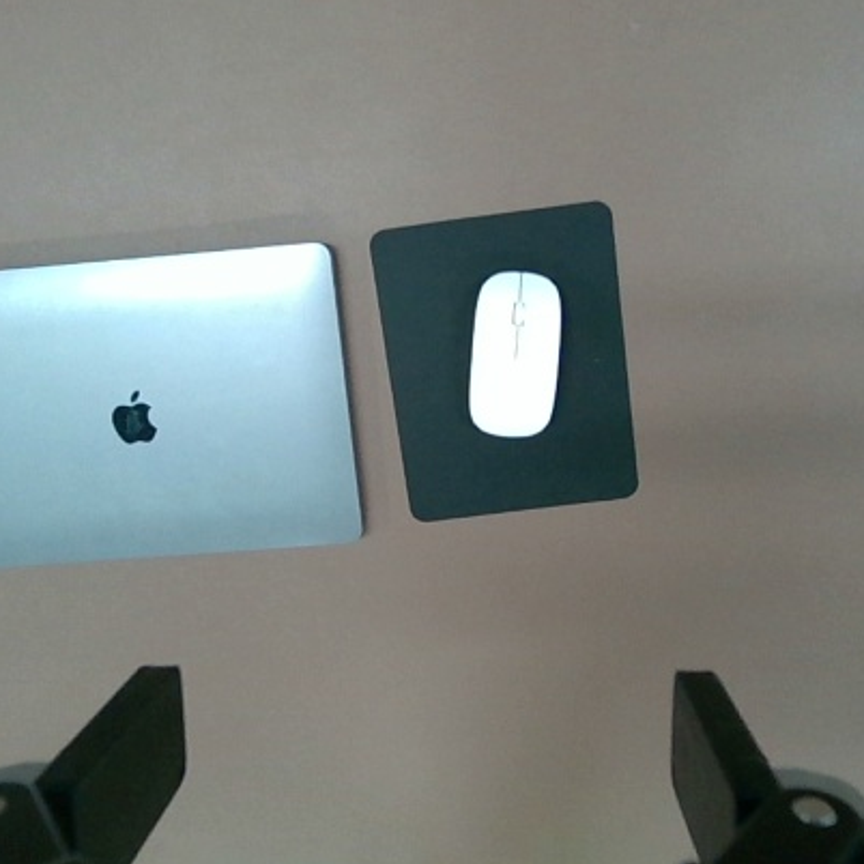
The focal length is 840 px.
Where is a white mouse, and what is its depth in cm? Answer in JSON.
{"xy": [519, 319], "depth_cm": 55.0}
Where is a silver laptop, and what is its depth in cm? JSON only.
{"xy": [117, 409], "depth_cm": 58.1}
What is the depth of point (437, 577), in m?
0.612
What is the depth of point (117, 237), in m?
0.563
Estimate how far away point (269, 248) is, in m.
0.558
